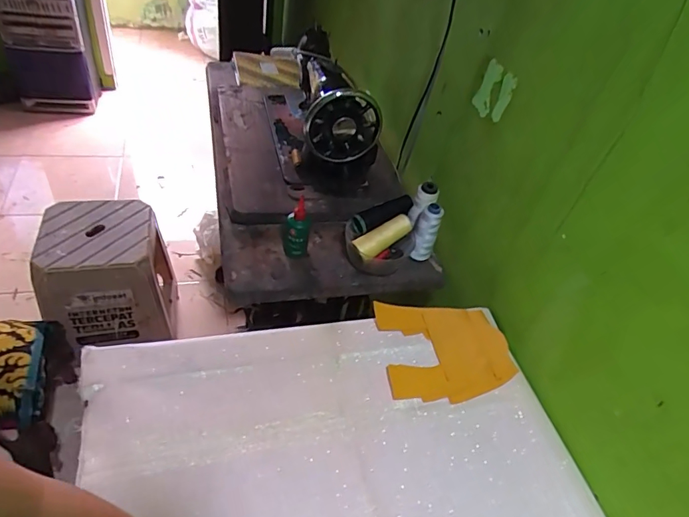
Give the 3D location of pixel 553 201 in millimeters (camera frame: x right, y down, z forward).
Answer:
(296, -81, 656)

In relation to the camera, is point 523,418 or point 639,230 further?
point 523,418

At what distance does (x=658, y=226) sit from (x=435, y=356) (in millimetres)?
335

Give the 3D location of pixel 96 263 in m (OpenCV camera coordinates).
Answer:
(-0.619, 0.012, 1.156)

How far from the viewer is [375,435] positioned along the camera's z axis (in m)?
0.602

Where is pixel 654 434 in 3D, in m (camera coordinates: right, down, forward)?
(0.345, 0.195, 0.514)

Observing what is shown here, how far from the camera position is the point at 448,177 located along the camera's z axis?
94.3cm

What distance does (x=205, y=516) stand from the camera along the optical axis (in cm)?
50.9

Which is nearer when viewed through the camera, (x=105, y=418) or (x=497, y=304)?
(x=105, y=418)

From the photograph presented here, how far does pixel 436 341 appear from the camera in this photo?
2.342ft

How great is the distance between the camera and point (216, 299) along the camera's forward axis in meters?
1.685

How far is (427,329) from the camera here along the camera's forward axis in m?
0.724

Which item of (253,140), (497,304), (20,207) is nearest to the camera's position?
(497,304)

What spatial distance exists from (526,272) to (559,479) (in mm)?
290

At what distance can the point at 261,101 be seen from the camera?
1173mm

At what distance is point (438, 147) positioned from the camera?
94.9 cm

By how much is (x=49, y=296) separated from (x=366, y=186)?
872 millimetres

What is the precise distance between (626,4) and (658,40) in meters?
0.077

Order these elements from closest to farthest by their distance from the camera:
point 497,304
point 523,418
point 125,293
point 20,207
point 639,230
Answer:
point 639,230, point 523,418, point 497,304, point 125,293, point 20,207

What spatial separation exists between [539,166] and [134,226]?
3.463 ft

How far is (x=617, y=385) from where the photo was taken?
56.6 centimetres

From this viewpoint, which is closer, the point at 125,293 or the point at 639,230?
the point at 639,230

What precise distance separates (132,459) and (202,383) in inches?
4.62
